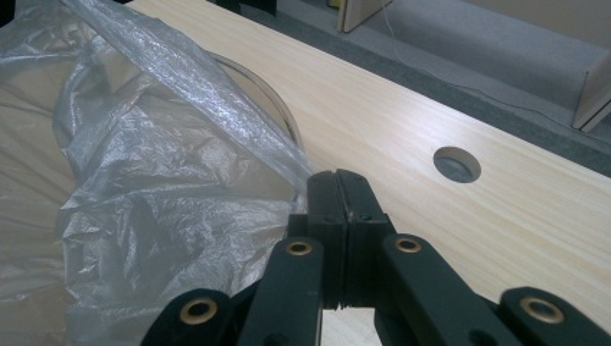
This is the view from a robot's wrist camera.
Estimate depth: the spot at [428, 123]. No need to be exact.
0.4 meters
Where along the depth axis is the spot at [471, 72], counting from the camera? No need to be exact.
1.5 meters
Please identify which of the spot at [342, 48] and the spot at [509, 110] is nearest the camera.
the spot at [509, 110]
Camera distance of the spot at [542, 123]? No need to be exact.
1.3 meters
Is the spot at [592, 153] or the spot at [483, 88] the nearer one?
the spot at [592, 153]
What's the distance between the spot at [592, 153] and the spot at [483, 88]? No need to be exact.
0.5 meters
